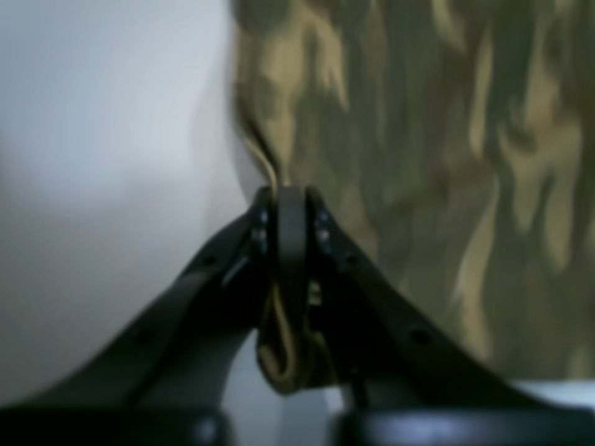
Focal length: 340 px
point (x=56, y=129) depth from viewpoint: 15 centimetres
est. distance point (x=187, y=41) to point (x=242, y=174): 6 centimetres
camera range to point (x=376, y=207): 13 centimetres
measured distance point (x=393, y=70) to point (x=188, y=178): 9 centimetres
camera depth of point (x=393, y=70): 14 centimetres
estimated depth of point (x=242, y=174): 14 centimetres
